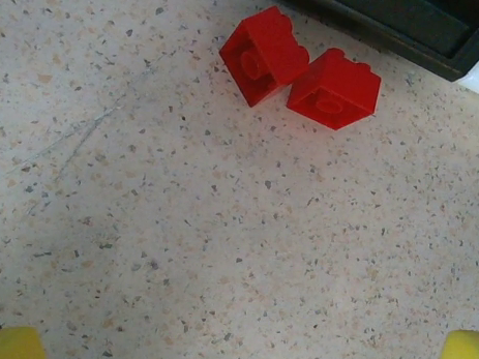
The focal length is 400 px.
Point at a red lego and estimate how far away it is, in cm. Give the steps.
Pixel: (263, 57)
Edges: (244, 19), (283, 85)
Size in pixels = sqrt((283 - 244)**2 + (85 - 19)**2) = 77 px
Real size ~ 3.2 cm
Distance from the camera = focal length * real size / size in pixels = 400 * 3.2 / 77 = 16.6 cm
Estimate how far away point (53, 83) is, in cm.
16.9
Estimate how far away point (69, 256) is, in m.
0.164
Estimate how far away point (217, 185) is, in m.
0.190
